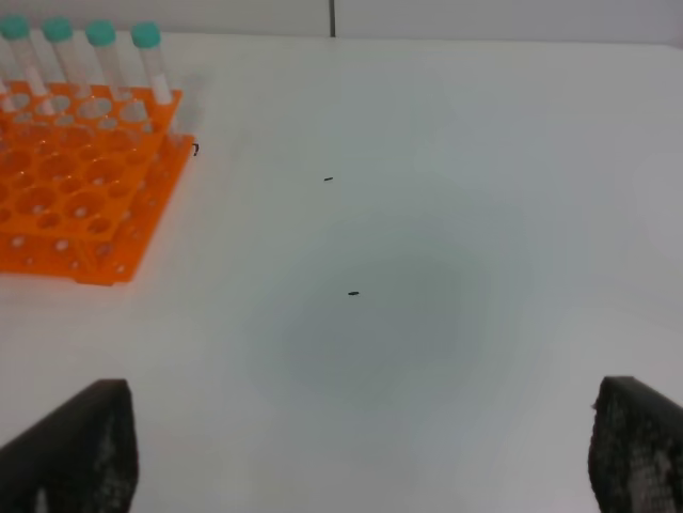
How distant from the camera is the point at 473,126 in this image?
0.58 metres

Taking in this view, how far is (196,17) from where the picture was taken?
27.57 inches

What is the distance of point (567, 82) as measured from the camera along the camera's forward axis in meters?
0.62

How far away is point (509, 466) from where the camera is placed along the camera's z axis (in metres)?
0.38

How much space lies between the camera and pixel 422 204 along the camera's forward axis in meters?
0.52

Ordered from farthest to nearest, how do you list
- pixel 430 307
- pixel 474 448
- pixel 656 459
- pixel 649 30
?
pixel 649 30
pixel 430 307
pixel 474 448
pixel 656 459

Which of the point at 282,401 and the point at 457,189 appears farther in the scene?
the point at 457,189

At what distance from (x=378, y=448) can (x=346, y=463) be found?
2.1 centimetres

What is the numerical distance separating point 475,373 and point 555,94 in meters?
0.32

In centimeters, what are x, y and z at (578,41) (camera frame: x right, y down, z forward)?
(24.6, -22.6, 66.8)

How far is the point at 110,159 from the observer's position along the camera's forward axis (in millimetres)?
484

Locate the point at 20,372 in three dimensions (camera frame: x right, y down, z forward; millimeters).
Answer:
(-211, 74, 430)

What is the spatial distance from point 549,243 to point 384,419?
19.3 cm

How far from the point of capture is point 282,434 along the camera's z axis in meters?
0.39

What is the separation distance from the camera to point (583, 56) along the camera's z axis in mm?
647

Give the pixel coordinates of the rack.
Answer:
[75, 182]

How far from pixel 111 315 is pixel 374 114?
0.30 metres

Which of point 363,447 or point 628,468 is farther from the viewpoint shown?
point 363,447
